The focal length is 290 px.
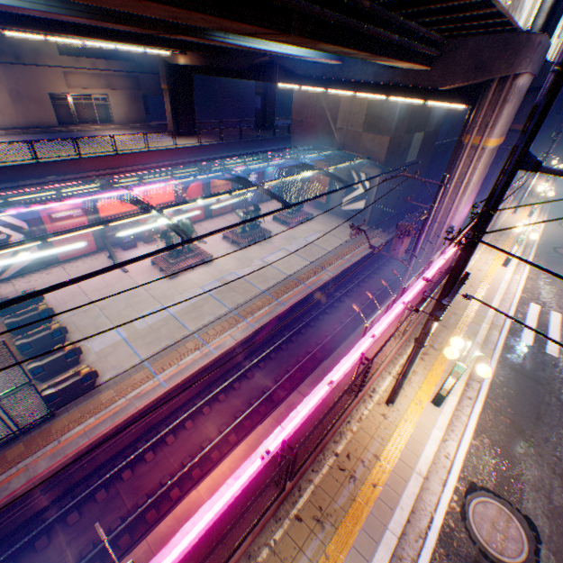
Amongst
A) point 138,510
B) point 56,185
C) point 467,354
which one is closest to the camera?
point 467,354

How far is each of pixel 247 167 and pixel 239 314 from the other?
11.6 metres

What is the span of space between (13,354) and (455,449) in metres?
14.3

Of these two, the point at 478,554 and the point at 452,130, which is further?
the point at 452,130

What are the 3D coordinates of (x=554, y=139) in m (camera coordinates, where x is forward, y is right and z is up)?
(17.62, 16.67, 8.69)

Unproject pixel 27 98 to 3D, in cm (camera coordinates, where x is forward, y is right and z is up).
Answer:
(3110, -2747, 1977)

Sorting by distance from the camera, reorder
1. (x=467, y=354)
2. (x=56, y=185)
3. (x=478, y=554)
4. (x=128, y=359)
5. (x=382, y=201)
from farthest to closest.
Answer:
(x=382, y=201) → (x=56, y=185) → (x=128, y=359) → (x=467, y=354) → (x=478, y=554)

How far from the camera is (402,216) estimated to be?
35732mm

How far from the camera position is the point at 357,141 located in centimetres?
2929

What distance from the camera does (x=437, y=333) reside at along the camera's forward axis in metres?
10.1

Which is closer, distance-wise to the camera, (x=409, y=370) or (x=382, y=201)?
(x=409, y=370)

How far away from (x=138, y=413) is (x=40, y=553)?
5.03 metres

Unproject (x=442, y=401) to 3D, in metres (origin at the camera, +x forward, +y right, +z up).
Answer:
(7.61, 4.25, -3.16)

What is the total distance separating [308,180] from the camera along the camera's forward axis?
1380 inches

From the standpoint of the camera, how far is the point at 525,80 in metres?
13.9

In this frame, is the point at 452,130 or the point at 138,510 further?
the point at 452,130

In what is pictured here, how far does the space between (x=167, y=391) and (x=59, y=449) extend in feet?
14.5

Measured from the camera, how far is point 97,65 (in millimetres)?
34206

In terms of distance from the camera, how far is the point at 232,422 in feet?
47.1

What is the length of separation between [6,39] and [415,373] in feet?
149

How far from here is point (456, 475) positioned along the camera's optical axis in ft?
21.8

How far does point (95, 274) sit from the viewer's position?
10558 millimetres

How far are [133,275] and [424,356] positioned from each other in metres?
20.1
